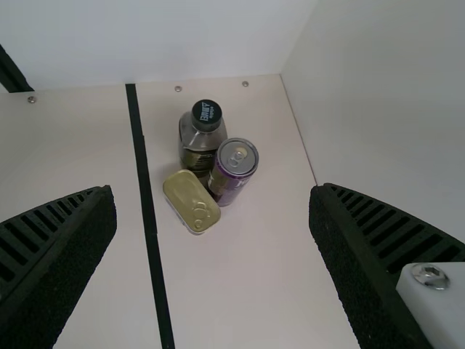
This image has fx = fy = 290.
- Would a 30 millimetres slot accommodate the can located at x=236, y=161 widthwise? Answer in JSON.
- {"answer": false}
- Looking at the picture, what's the actual width of the gold-lidded tin located at x=197, y=210 in millimetres? Roughly is fine. Answer in JSON.
- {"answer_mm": 56}
- real length of the gold-lidded tin located at x=197, y=210 in millimetres? Roughly is fine. Answer in JSON.
- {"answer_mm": 98}
